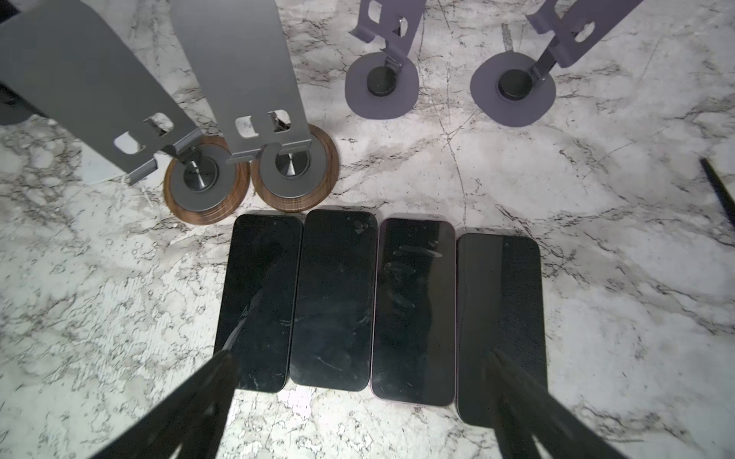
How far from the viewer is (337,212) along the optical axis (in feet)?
0.819

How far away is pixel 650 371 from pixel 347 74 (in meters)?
0.378

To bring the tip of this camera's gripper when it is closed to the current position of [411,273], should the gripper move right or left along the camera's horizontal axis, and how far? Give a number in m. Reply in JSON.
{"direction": "right", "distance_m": 0.050}

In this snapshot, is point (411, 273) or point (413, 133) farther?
point (413, 133)

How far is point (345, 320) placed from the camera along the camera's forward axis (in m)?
0.228

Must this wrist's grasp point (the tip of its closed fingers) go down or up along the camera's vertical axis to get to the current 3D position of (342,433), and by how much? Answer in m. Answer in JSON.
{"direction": "down", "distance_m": 0.118}

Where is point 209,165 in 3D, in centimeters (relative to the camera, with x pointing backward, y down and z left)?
(-26.8, -5.3, 15.3)

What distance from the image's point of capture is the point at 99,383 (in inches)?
9.46

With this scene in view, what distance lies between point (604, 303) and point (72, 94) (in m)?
0.433

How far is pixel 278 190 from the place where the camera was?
26.0 cm

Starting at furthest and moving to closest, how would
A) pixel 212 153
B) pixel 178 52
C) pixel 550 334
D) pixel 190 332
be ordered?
pixel 178 52 → pixel 212 153 → pixel 190 332 → pixel 550 334

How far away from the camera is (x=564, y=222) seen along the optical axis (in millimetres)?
240

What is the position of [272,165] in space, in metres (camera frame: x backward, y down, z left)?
(-0.265, -0.053, 0.086)

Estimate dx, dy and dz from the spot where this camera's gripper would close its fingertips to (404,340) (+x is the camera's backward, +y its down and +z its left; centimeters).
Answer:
(-12.6, 4.6, -4.2)

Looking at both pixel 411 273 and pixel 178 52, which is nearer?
pixel 411 273

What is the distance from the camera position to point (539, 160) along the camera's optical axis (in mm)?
255

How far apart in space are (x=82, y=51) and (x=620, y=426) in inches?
18.06

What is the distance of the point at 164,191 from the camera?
10.73 inches

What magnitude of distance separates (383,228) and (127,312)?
264 millimetres

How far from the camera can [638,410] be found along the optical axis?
20.4 cm

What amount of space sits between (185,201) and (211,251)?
0.056 metres

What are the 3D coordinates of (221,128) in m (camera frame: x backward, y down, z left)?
(-0.199, -0.066, 0.104)

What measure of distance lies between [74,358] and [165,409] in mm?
296

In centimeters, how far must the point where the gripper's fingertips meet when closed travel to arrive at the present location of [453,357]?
15.6

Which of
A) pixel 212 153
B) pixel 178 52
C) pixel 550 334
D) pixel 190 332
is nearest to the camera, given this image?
pixel 550 334

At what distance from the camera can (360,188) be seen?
0.866 ft

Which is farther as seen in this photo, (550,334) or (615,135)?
(615,135)
